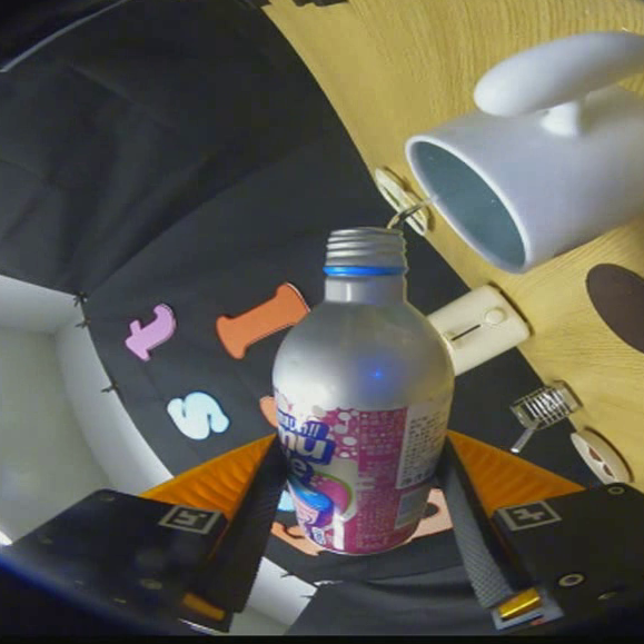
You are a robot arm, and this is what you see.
If a detector's box slid from the bottle near [363, 375] onto the white cup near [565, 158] by mistake, did it slide left or right? Return JSON.
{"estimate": "right"}
Horizontally speaking, is the bottle near [363, 375] between the white cup and the right edge of the image? Return JSON.
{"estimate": "no"}
